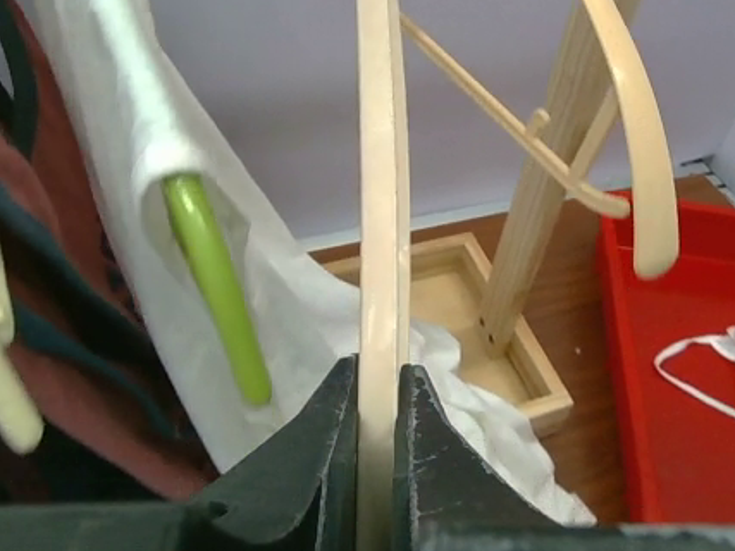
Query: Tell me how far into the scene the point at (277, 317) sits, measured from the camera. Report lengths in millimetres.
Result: 304mm
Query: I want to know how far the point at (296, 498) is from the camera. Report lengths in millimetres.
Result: 78mm
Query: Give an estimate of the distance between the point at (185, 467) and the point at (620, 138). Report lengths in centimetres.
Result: 72.8cm
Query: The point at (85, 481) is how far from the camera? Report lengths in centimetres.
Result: 40.4cm
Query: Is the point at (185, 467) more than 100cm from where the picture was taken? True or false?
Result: False
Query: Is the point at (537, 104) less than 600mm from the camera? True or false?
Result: False
